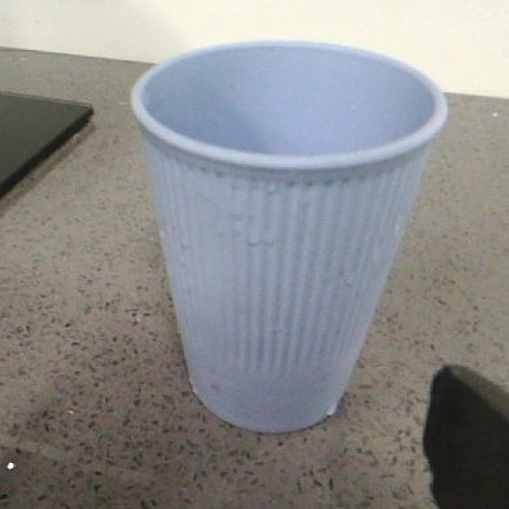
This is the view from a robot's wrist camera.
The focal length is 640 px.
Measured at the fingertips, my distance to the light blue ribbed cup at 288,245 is 54 millimetres.
